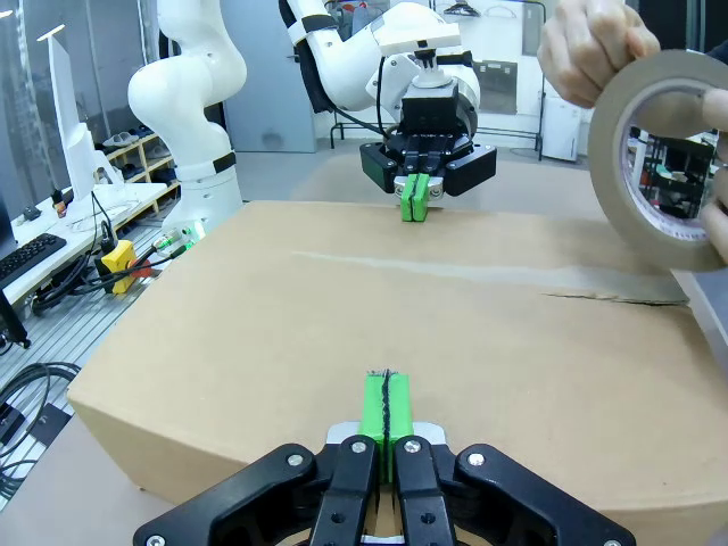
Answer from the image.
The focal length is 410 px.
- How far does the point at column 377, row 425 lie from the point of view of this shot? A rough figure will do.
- Approximately 5 inches
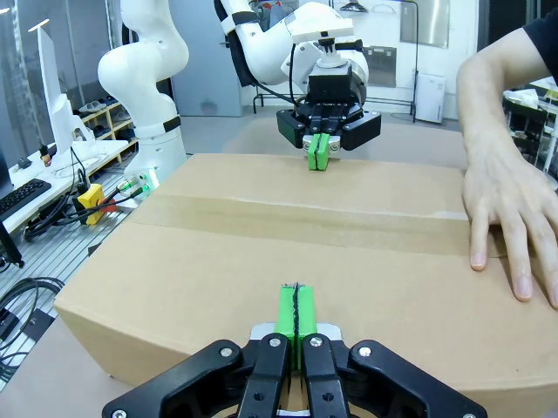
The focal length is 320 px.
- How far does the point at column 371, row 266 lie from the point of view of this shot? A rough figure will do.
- Approximately 7 inches
